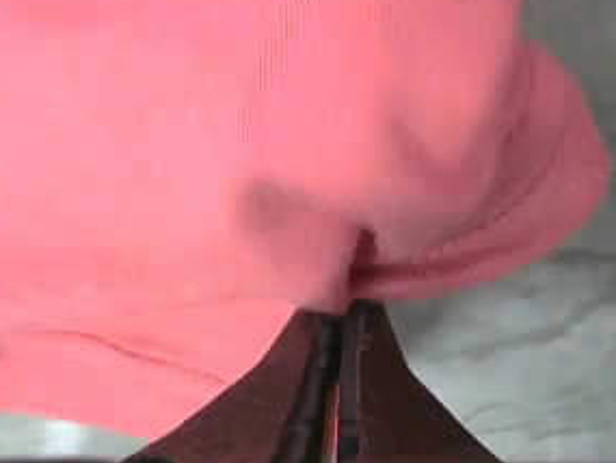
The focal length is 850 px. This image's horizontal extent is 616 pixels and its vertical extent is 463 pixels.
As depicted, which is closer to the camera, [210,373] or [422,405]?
[422,405]

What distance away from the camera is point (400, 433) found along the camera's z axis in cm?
8.5

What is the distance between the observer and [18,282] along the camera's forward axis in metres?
0.190

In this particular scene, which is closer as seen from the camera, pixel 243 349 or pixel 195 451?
pixel 195 451

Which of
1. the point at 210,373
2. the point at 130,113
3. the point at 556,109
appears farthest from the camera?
the point at 210,373

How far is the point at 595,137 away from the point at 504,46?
2.9 cm

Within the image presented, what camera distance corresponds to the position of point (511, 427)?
0.184 metres

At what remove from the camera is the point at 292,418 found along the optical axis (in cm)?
9.1

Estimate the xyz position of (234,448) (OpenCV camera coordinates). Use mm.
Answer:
(-7, 21, 82)

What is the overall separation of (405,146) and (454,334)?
0.058 m

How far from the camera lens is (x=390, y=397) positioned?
96mm

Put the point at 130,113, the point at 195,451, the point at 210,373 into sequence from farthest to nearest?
the point at 210,373 > the point at 130,113 > the point at 195,451

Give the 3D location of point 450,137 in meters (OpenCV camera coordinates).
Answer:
(0.023, -0.015, 0.136)

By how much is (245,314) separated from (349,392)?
0.265 feet

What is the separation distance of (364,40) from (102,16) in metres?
0.059

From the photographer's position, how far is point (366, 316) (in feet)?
0.422

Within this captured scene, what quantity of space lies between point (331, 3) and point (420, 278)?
5.4 cm

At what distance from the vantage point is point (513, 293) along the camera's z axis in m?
0.171

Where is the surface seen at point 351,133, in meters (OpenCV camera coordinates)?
(0.007, -0.016, 0.137)

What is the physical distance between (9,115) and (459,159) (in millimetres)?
95

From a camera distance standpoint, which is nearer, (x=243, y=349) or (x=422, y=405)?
(x=422, y=405)

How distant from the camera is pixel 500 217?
0.503 ft

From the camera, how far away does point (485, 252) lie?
0.157m
